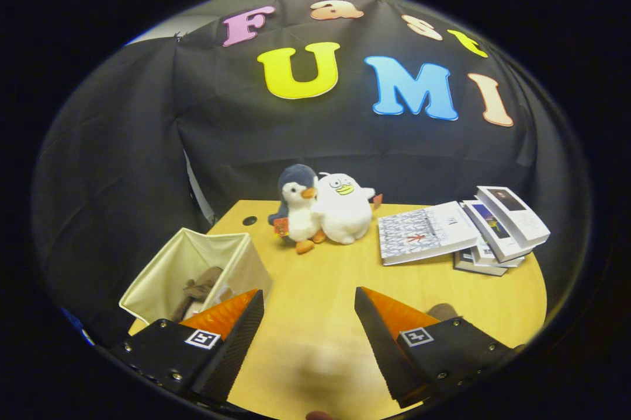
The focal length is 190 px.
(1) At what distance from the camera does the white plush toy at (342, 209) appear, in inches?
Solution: 17.6 in
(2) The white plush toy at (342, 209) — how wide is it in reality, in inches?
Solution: 5.7 in
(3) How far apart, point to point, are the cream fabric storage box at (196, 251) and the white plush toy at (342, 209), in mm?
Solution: 372 mm
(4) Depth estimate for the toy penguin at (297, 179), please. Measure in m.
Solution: 0.424 m
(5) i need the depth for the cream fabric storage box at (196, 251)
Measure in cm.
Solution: 40.0 cm
